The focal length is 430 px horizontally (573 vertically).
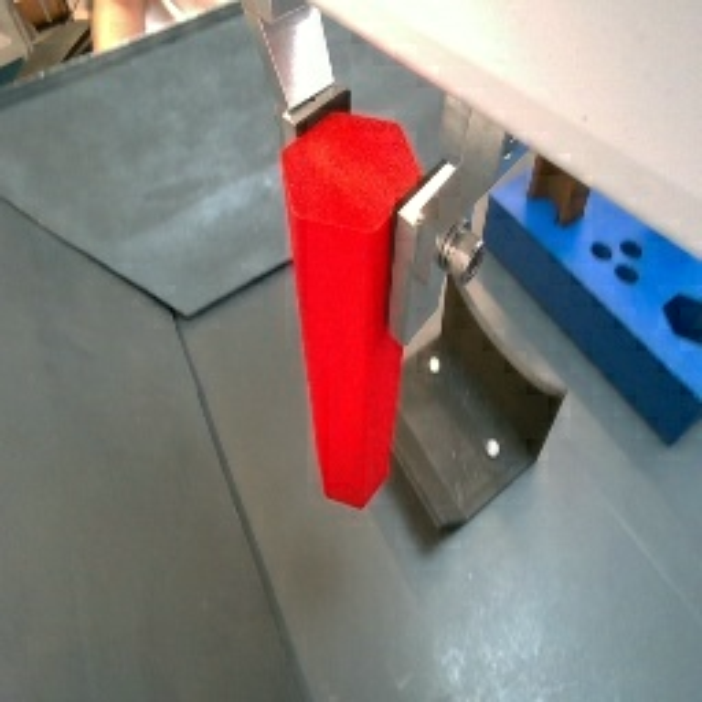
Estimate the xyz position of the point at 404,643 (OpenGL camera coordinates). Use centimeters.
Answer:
(4.2, -15.1, -29.3)

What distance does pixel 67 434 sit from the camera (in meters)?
0.289

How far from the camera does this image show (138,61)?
43.2 centimetres

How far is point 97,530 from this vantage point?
26.1 cm

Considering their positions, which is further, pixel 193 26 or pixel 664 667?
pixel 193 26

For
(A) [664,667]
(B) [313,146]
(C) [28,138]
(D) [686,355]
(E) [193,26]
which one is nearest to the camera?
(B) [313,146]

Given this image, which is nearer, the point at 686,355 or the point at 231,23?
the point at 686,355

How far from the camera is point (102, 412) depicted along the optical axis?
0.318m

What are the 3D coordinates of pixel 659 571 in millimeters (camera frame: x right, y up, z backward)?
(225, -118, -302)

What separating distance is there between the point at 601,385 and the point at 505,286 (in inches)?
4.52

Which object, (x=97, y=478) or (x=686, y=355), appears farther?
(x=686, y=355)

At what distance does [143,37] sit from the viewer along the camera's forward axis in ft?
1.441

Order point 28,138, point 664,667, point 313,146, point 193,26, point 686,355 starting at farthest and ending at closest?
1. point 193,26
2. point 28,138
3. point 686,355
4. point 664,667
5. point 313,146

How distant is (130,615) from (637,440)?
38.5 centimetres

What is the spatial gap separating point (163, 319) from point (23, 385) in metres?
0.152

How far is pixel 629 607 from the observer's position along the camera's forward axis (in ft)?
0.958

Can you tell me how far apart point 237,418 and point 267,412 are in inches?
1.10

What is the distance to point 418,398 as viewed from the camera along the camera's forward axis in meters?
0.377

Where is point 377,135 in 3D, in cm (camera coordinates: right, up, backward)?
(1.0, 4.8, -12.8)

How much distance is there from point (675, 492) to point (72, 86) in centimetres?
59.8

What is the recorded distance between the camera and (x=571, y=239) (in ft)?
1.293

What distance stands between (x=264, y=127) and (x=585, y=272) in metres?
0.340

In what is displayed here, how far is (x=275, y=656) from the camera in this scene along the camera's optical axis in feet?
0.918
